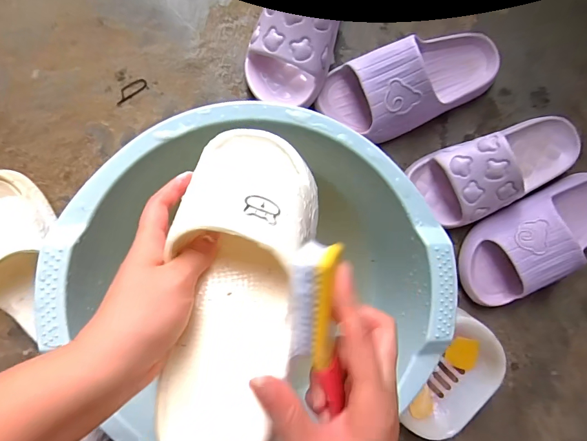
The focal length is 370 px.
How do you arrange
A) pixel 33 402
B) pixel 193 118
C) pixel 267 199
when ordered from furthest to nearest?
pixel 193 118
pixel 267 199
pixel 33 402

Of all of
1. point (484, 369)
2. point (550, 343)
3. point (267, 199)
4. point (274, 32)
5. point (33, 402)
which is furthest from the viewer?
point (550, 343)

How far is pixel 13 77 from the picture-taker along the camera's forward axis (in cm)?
45.6

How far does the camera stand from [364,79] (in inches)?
18.09

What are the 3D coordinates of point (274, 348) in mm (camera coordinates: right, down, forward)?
(-13, 87, 252)

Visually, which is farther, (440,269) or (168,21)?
(168,21)

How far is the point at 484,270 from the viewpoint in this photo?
506 millimetres

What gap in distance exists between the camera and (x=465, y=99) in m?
0.512

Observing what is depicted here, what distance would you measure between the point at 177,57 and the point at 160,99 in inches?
2.35

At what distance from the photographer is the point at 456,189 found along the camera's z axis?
0.472 metres

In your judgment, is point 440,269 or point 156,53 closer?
point 440,269

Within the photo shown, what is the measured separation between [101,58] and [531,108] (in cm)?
59.4

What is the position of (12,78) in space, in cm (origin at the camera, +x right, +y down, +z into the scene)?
(-35.3, -17.8, 45.6)

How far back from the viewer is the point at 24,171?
457 mm

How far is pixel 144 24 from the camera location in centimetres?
47.5

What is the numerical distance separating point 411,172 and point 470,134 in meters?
0.115

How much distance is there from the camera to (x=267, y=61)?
469 mm

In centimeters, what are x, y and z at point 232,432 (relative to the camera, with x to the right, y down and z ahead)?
(-4.0, 13.6, 23.7)

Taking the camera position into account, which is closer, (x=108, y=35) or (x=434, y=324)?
(x=434, y=324)

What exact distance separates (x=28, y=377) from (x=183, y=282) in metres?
0.094

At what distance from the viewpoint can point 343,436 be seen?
212 mm

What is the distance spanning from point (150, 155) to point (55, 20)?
0.286 m

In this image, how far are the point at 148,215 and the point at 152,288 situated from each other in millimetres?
71
